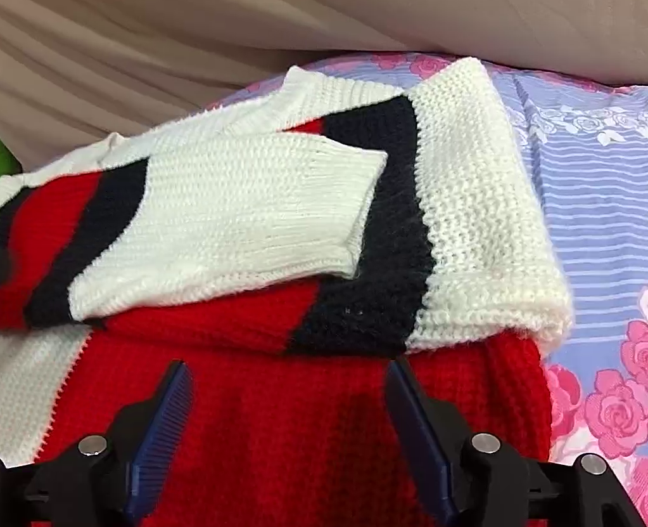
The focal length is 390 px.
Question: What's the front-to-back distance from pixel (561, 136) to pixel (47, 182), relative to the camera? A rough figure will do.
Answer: 2 inches.

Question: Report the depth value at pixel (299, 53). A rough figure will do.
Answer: 14 inches.

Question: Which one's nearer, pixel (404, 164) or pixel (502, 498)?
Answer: Pixel (502, 498).

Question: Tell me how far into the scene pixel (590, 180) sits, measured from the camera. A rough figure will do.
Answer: 8 inches.

